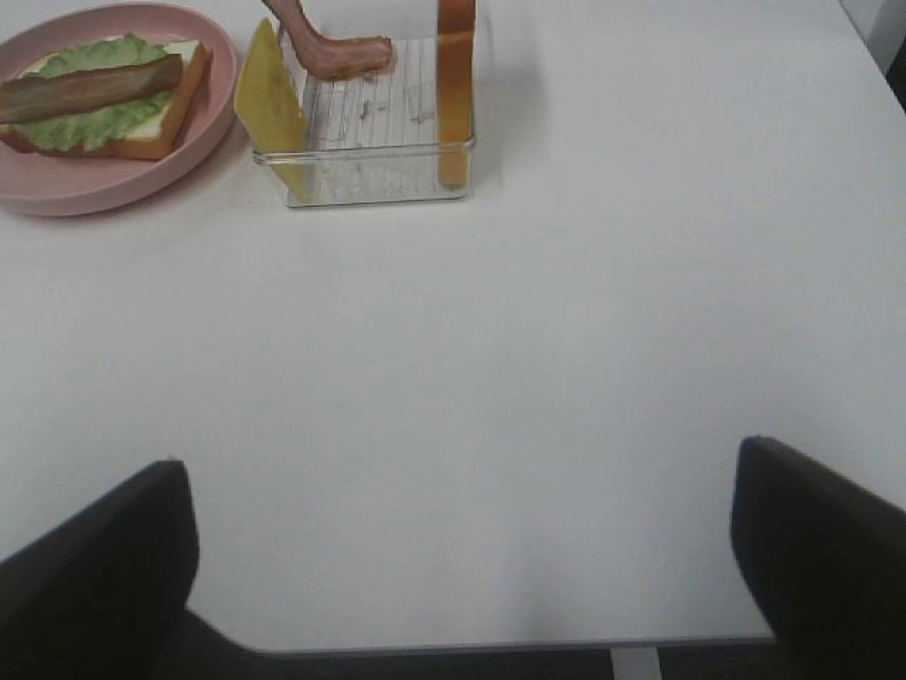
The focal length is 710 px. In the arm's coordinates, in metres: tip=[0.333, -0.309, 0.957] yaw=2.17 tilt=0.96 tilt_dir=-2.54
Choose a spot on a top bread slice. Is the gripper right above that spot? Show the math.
Top bread slice: at (456, 85)
Going straight down, the gripper lands at: (446, 679)
Offset right in the image ≈ 0.007 m
Offset up in the image ≈ 0.278 m
Image right, in the arm's axes = (cos(yaw), sin(yaw)) = (cos(2.17), sin(2.17)) = (-0.564, 0.826)
Image up, in the arm's axes = (-sin(yaw), cos(yaw)) = (-0.826, -0.564)
Move = offset right * image right + offset up * image up = 0.007 * (-0.564, 0.826) + 0.278 * (-0.826, -0.564) = (-0.234, -0.151) m
New position = tip + move = (0.333, -0.309) + (-0.234, -0.151) = (0.099, -0.460) m
Distance to move = sqrt((-0.234)^2 + (-0.151)^2) = 0.278 m
Lined up (within 0.02 m)? 0.278 >= 0.02, so no
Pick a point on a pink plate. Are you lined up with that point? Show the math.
Pink plate: at (121, 190)
Going straight down, the gripper lands at: (446, 679)
Offset right in the image ≈ -0.199 m
Offset up in the image ≈ 0.271 m
Image right, in the arm's axes = (cos(yaw), sin(yaw)) = (cos(2.17), sin(2.17)) = (-0.564, 0.826)
Image up, in the arm's axes = (-sin(yaw), cos(yaw)) = (-0.826, -0.564)
Move = offset right * image right + offset up * image up = -0.199 * (-0.564, 0.826) + 0.271 * (-0.826, -0.564) = (-0.112, -0.317) m
New position = tip + move = (0.333, -0.309) + (-0.112, -0.317) = (0.221, -0.626) m
Distance to move = sqrt((-0.112)^2 + (-0.317)^2) = 0.336 m
Lined up (within 0.02 m)? 0.336 >= 0.02, so no
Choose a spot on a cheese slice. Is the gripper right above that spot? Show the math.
Cheese slice: at (269, 85)
Going straight down, the gripper lands at: (446, 679)
Offset right in the image ≈ -0.105 m
Offset up in the image ≈ 0.318 m
Image right, in the arm's axes = (cos(yaw), sin(yaw)) = (cos(2.17), sin(2.17)) = (-0.564, 0.826)
Image up, in the arm's axes = (-sin(yaw), cos(yaw)) = (-0.826, -0.564)
Move = offset right * image right + offset up * image up = -0.105 * (-0.564, 0.826) + 0.318 * (-0.826, -0.564) = (-0.203, -0.266) m
New position = tip + move = (0.333, -0.309) + (-0.203, -0.266) = (0.130, -0.575) m
Distance to move = sqrt((-0.203)^2 + (-0.266)^2) = 0.335 m
Lined up (within 0.02 m)? 0.335 >= 0.02, so no
